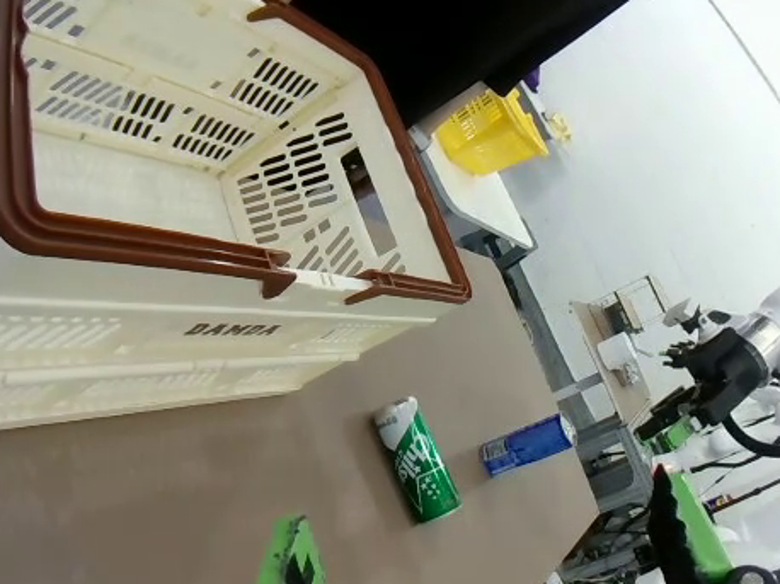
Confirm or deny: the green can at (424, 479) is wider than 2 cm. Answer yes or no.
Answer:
yes
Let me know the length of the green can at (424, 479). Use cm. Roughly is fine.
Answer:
13 cm
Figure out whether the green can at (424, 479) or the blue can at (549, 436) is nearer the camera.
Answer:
the green can
